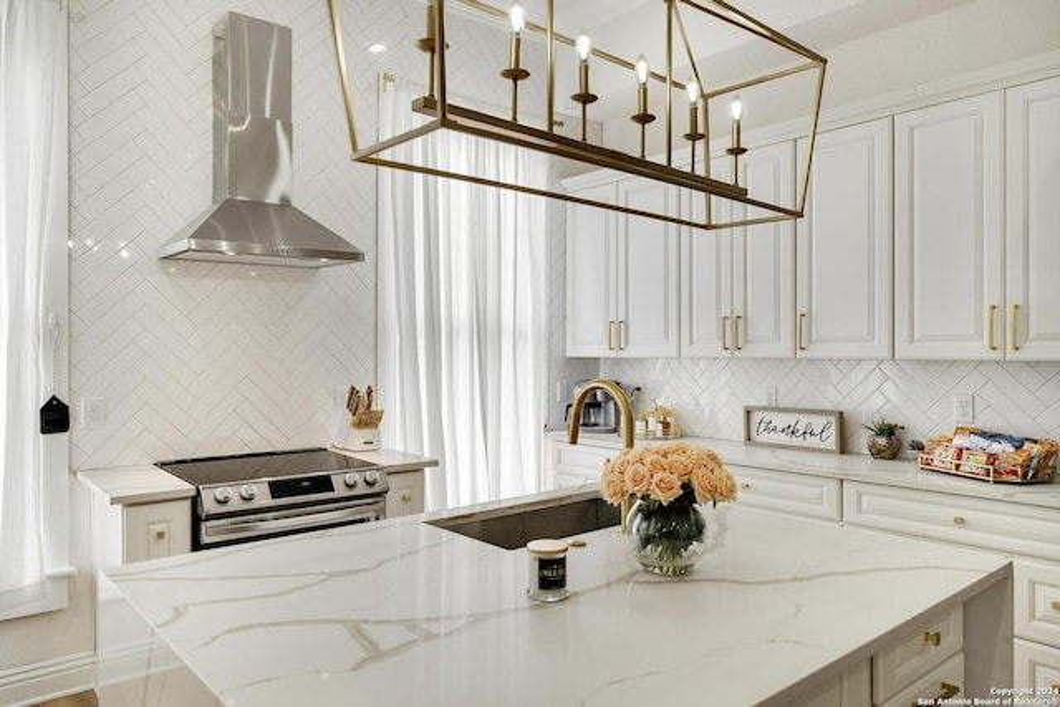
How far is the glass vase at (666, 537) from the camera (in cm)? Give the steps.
Opposite edges: (625, 532), (707, 532)
True span ≈ 17.8 cm
Apparent span = 707 - 625 = 82 px
Focal length ≈ 750 px
Depth = focal length · true span / apparent span = 750 · 17.8 / 82 = 162.8 cm
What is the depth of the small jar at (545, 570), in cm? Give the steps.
Opposite edges: (548, 539), (548, 602)
True span ≈ 12.7 cm
Apparent span = 602 - 539 = 63 px
Depth = focal length · true span / apparent span = 750 · 12.7 / 63 = 151.2 cm
